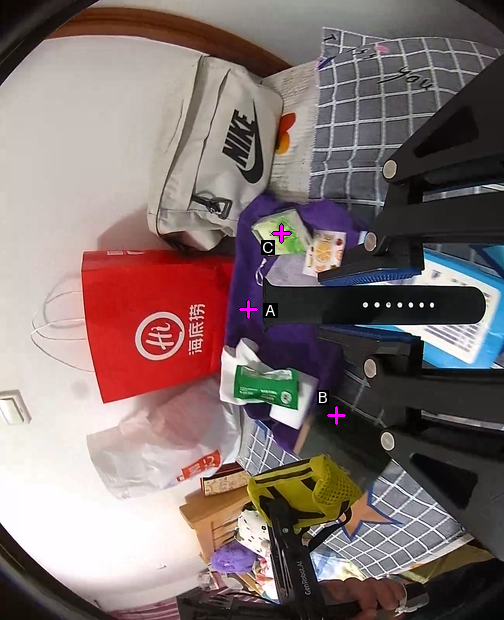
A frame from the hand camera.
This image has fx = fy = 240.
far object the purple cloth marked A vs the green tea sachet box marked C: the purple cloth
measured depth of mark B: 0.272 m
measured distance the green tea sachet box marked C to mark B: 0.242 m
